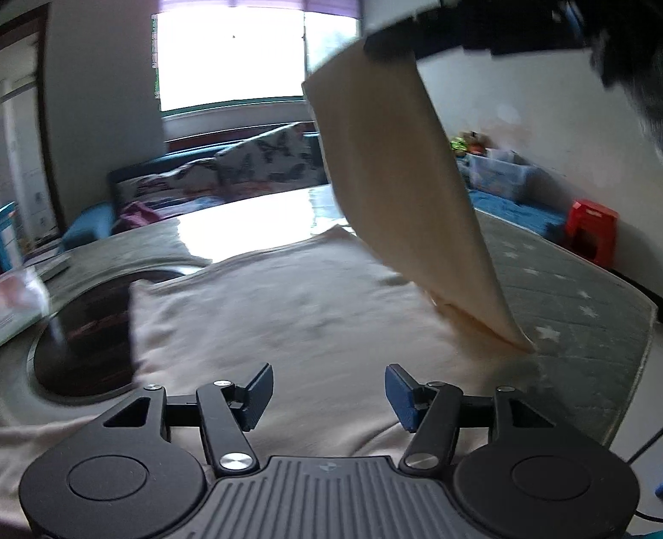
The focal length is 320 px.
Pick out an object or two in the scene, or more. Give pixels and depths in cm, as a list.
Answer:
- table [584, 292]: 30.1 cm
- dark round inset [84, 335]: 25.7 cm

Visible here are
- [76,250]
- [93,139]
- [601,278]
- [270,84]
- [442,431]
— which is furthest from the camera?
[270,84]

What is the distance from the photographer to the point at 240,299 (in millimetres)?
298

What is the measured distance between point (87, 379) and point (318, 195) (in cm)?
54.9

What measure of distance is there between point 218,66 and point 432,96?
6.071 feet

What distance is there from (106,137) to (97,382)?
1.946 m

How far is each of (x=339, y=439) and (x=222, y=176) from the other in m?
1.851

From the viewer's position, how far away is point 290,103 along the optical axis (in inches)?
102.12

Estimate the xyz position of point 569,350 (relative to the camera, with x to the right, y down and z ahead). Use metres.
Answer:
(0.213, 0.067, 0.216)

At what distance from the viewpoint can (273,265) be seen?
35.9 centimetres

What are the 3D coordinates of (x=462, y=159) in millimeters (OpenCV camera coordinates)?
(960, -829, 2111)

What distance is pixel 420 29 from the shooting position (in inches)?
4.28

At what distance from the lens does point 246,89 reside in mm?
2450

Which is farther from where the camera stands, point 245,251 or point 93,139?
point 93,139

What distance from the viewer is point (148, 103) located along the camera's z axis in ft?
5.021

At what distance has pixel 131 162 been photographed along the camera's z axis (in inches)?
63.25

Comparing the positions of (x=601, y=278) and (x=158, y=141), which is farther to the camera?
(x=158, y=141)

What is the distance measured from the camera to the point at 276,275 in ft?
1.104
